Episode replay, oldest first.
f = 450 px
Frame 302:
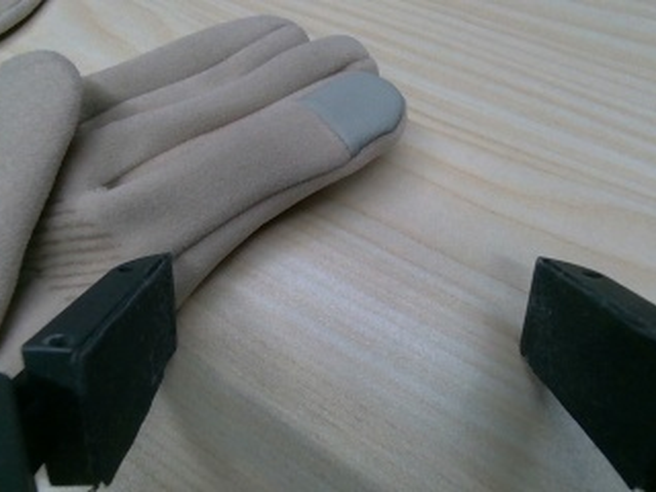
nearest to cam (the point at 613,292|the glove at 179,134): The point at 613,292.
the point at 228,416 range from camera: 9.5 centimeters.
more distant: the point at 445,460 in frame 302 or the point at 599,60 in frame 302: The point at 599,60 in frame 302.
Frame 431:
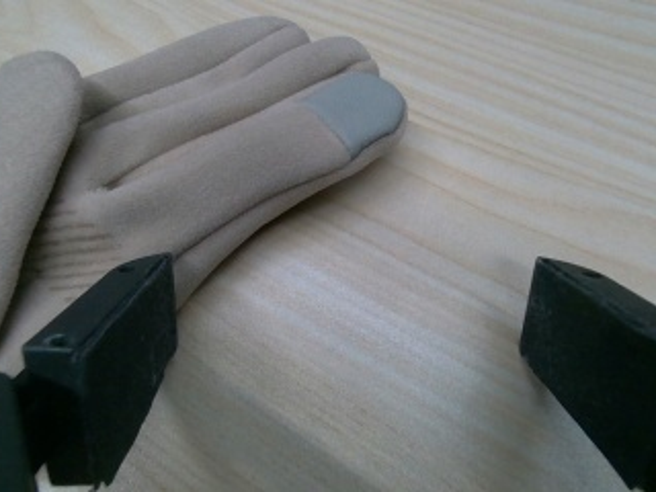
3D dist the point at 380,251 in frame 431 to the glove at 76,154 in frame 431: 7.7 centimeters.
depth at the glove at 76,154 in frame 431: 10.0 centimeters.
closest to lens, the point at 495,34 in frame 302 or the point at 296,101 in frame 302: The point at 296,101 in frame 302.
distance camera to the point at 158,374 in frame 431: 7.8 centimeters.
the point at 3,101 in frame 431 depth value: 9.2 centimeters.
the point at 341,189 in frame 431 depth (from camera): 12.5 centimeters.
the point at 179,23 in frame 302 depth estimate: 15.6 centimeters.
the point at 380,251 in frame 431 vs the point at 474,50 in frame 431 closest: The point at 380,251 in frame 431.
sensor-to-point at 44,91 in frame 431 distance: 9.3 centimeters.
